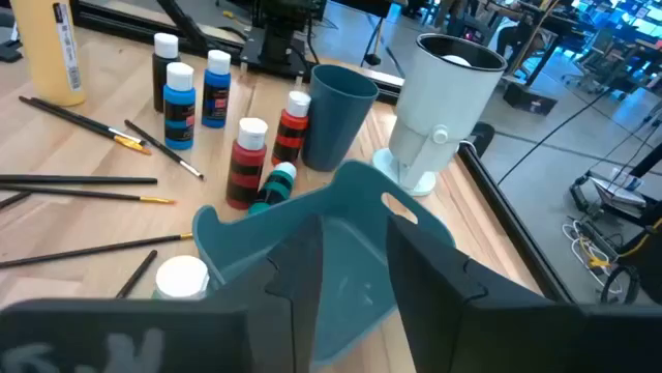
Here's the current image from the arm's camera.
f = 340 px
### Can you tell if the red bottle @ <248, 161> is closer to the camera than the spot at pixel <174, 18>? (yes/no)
yes

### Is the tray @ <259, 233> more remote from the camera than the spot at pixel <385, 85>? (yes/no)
no

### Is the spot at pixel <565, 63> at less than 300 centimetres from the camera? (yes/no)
no

